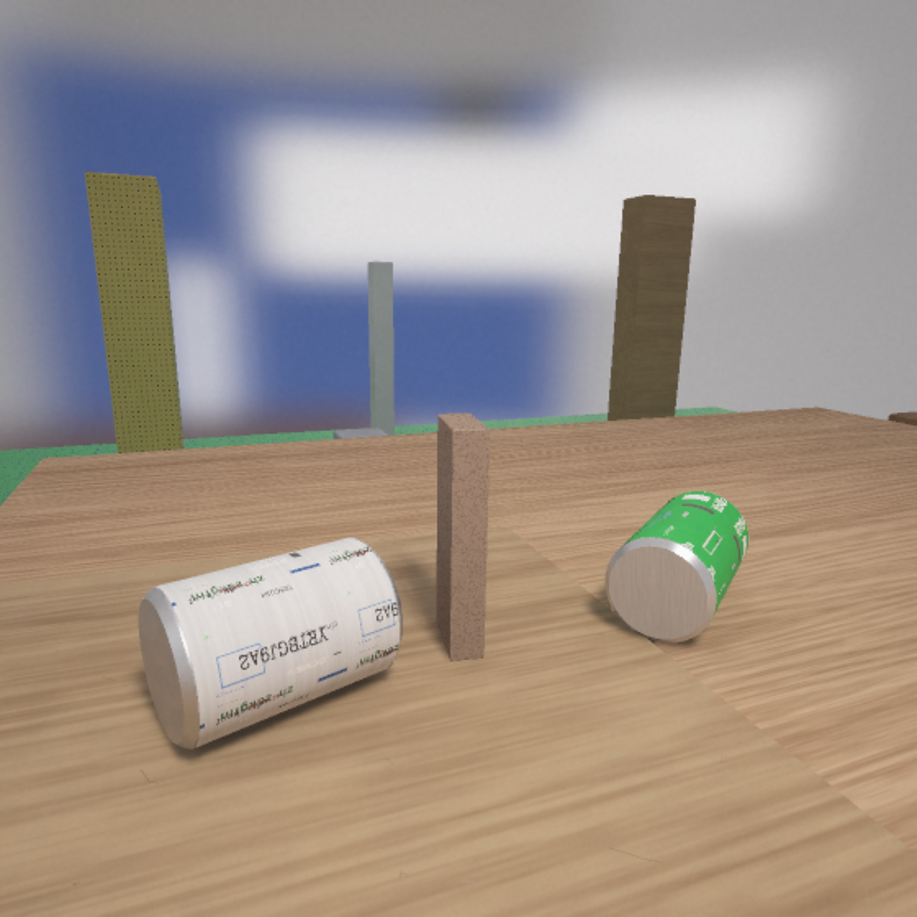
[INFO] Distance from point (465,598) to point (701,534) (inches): 6.0
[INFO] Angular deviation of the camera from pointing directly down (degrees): 76
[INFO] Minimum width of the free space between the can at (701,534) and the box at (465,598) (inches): 3.3
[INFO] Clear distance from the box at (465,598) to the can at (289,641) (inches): 1.4
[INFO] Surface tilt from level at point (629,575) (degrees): 90
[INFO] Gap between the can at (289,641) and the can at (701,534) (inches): 5.4
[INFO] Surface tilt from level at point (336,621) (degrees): 66
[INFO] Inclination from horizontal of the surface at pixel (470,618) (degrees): 90
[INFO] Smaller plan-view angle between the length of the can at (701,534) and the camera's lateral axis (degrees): 58
